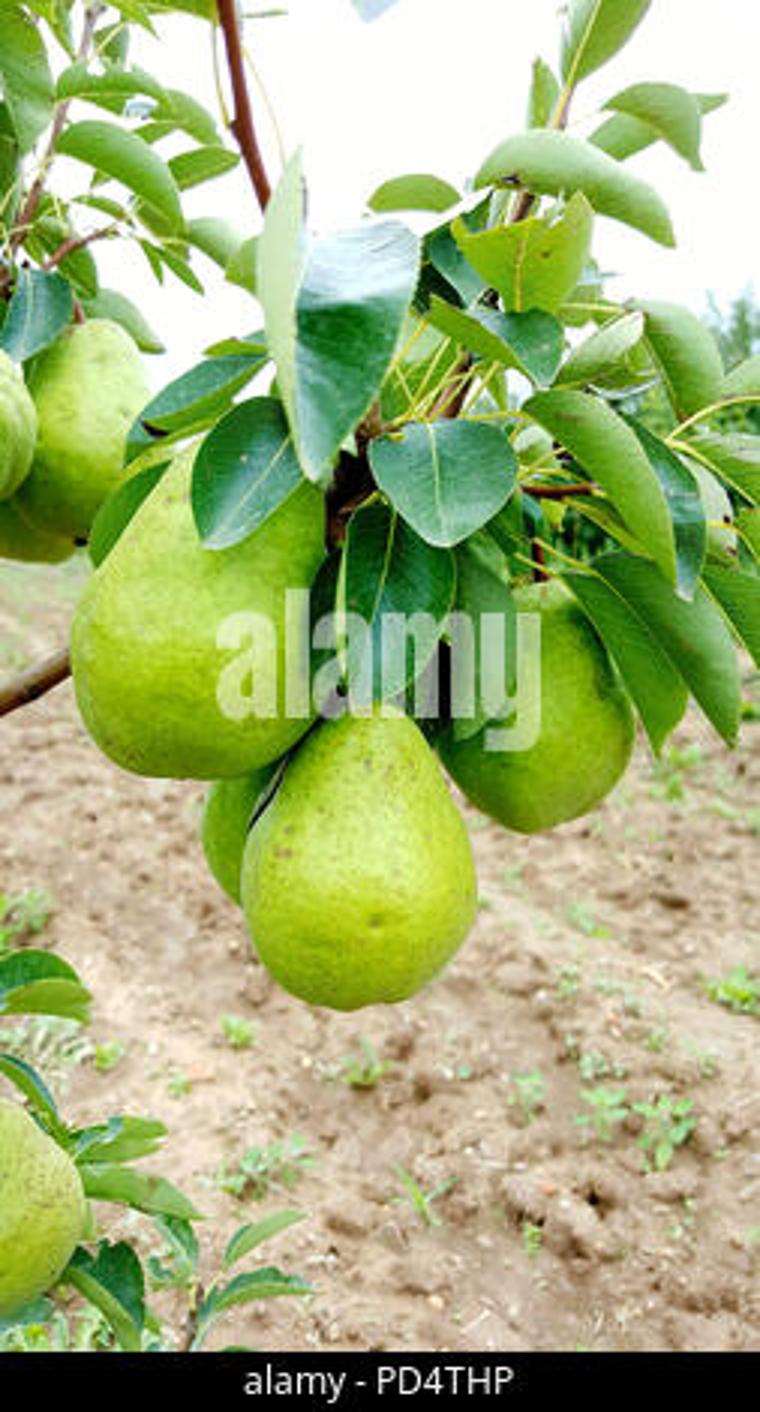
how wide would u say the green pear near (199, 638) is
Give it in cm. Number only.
7.4
